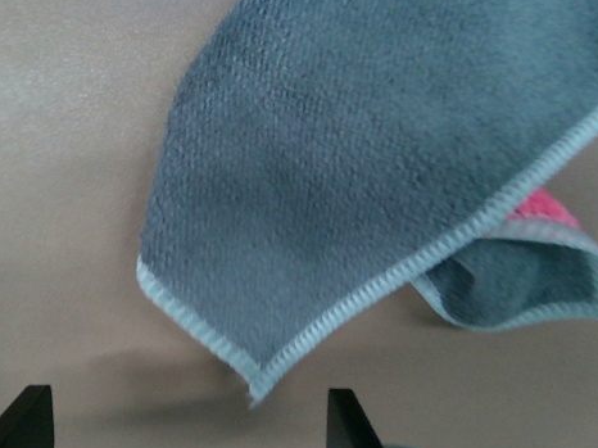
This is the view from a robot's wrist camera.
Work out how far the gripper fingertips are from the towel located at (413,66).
~0.12 m.
